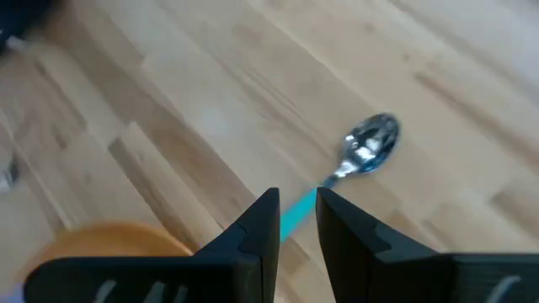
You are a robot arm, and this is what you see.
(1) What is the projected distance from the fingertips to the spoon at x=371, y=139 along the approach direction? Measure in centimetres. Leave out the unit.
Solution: 13.2
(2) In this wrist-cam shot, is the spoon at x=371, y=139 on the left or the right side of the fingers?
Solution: right
